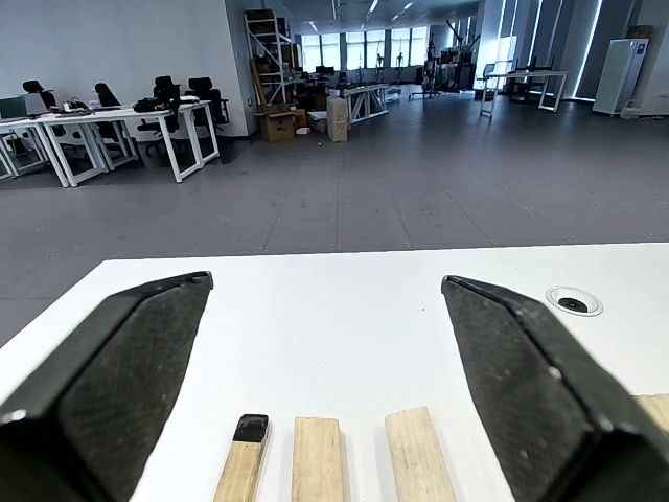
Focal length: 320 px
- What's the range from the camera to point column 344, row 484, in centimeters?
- I'd estimate 23.5 centimeters.
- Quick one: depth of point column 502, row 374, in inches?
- Its depth is about 2.6 inches.
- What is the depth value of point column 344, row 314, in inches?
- 15.5 inches from the camera.
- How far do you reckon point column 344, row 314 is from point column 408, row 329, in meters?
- It comes to 0.080 meters.
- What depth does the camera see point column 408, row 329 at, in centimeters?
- 36.5 centimeters, roughly.
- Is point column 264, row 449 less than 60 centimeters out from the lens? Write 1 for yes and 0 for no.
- 1
